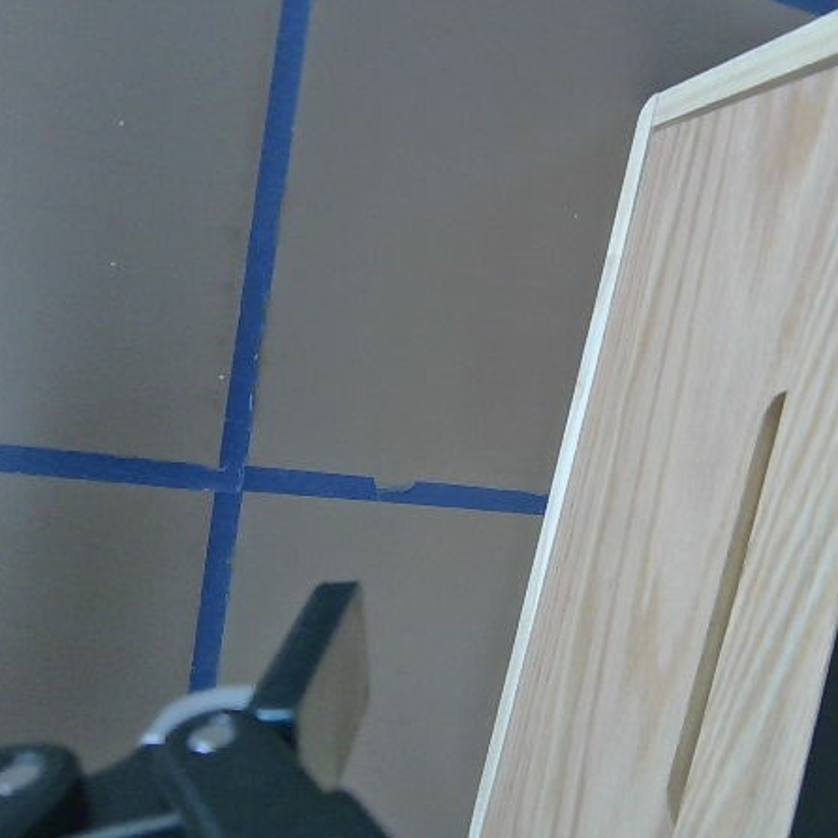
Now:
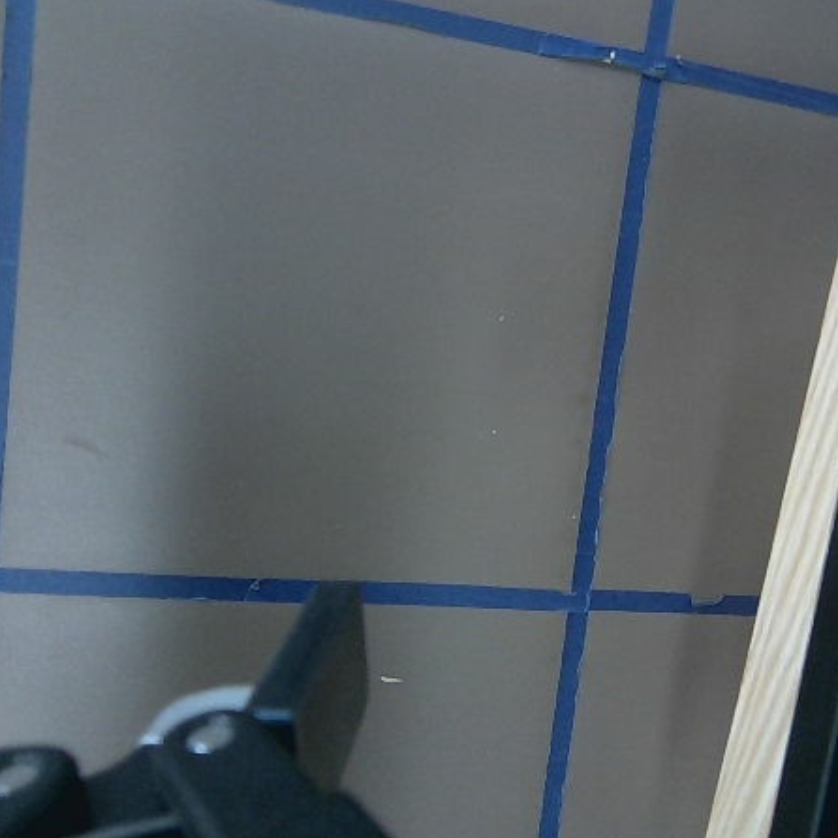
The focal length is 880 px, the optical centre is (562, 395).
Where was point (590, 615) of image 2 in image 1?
[245, 497]
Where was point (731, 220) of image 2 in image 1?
[424, 34]
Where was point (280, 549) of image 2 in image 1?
out of view
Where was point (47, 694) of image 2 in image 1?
out of view
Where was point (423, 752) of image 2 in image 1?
[24, 655]
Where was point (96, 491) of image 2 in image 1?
out of view
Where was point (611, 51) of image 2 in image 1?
out of view
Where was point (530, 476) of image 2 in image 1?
[163, 323]
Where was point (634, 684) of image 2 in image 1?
[302, 583]
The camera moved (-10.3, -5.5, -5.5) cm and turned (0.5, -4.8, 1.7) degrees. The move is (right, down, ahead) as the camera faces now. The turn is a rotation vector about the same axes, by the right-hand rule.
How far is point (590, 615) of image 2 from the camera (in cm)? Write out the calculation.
Match in image 1: (245, 497)
Lens distortion: small
With the camera's turn undone = (245, 497) rotated by (-0.5, 4.8, -1.7) degrees = (329, 510)
Disparity in x = 329 - 590 = -261 px
Pixels from centre = 329 - 562 = -233 px
Depth = (focal length × move right - pixels from centre × move ahead) / disparity = (880 × (-10.3) - (-233) × (-5.5)) / (-261) = (-9064 - 1281.5) / (-261) = -10345.5 / (-261) = 39.6 cm
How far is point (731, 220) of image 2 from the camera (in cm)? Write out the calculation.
Match in image 1: (424, 34)
Lens distortion: small
With the camera's turn undone = (424, 34) rotated by (-0.5, 4.8, -1.7) degrees = (489, 50)
Disparity in x = 489 - 731 = -242 px
Pixels from centre = 489 - 562 = -73 px
Depth = (focal length × move right - pixels from centre × move ahead) / disparity = (880 × (-10.3) - (-73) × (-5.5)) / (-242) = (-9064 - 401.5) / (-242) = -9465.5 / (-242) = 39.1 cm
